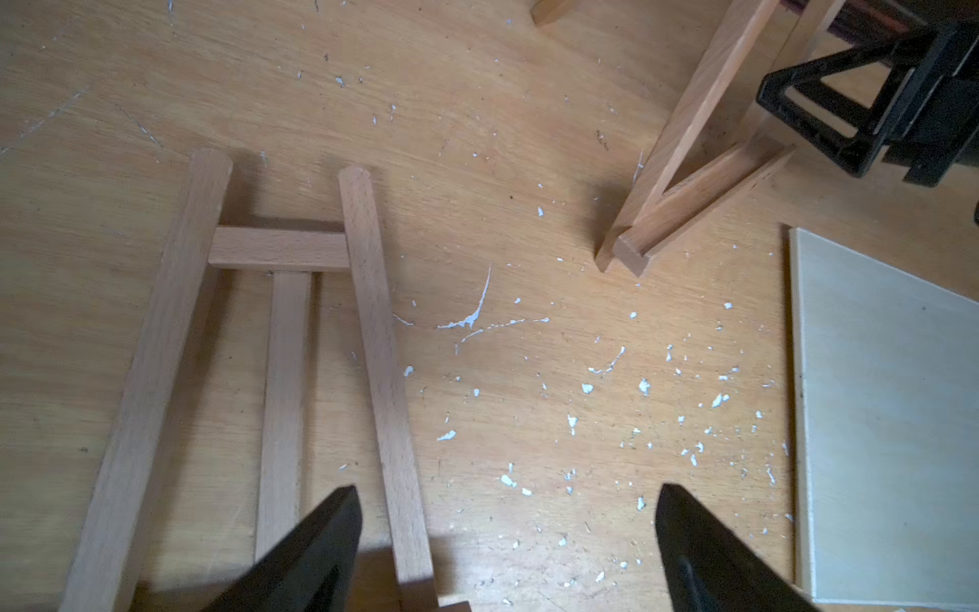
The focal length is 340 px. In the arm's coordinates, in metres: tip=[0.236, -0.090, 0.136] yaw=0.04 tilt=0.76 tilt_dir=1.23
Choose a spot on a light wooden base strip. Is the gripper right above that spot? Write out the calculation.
Light wooden base strip: at (280, 481)
Where the gripper would land: (431, 443)
Offset right in the picture ≈ -0.079 m
Offset up in the picture ≈ -0.013 m
Picture right, in the arm's axes = (cos(yaw), sin(yaw)) = (cos(0.04), sin(0.04)) = (0.999, 0.040)
Picture up, in the arm's axes = (-sin(yaw), cos(yaw)) = (-0.040, 0.999)
Move = offset right × picture right + offset up × picture up = -0.079 × (0.999, 0.040) + (-0.013) × (-0.040, 0.999) = (-0.078, -0.016) m
New position = tip + move = (0.236, -0.090) + (-0.078, -0.016) = (0.158, -0.106) m
Length of the move = √((-0.078)² + (-0.016)²) = 0.080 m
Lined up (within 0.02 m)? 0.080 ≥ 0.02, so no
